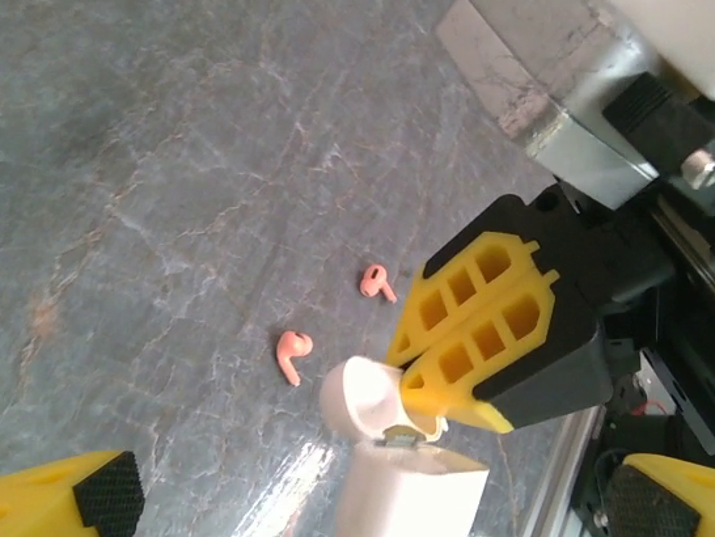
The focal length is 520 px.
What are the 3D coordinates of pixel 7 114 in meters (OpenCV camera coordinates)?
(-0.162, -0.071, 0.242)

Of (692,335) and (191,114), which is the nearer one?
(692,335)

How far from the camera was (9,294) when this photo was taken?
22.7cm

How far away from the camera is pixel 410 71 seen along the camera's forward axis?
0.446 metres

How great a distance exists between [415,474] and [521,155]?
48.2cm

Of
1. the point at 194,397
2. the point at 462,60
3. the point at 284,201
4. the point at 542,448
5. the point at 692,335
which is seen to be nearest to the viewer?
the point at 462,60

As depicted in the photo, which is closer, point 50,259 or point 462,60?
point 462,60

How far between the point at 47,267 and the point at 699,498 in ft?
0.843

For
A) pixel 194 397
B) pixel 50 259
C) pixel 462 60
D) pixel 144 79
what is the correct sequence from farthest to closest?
pixel 144 79 > pixel 194 397 > pixel 50 259 > pixel 462 60

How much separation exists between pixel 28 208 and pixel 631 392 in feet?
1.927

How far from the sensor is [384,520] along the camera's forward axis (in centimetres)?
11.4

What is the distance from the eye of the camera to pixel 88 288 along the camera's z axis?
0.248m

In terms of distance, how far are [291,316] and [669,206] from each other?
0.751 ft

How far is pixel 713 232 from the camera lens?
0.119 m

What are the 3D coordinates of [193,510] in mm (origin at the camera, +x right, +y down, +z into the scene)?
(-83, 122, 256)

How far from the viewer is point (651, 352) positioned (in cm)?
15.5

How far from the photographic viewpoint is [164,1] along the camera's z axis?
1.008 ft

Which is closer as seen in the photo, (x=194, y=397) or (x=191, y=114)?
(x=194, y=397)

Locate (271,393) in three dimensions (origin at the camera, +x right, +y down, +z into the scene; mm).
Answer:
(-50, 73, 298)

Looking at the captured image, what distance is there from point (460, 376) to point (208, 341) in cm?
17.0

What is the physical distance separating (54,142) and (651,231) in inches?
10.19

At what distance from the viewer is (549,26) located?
8.1 centimetres

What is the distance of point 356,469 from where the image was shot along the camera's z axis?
0.392ft
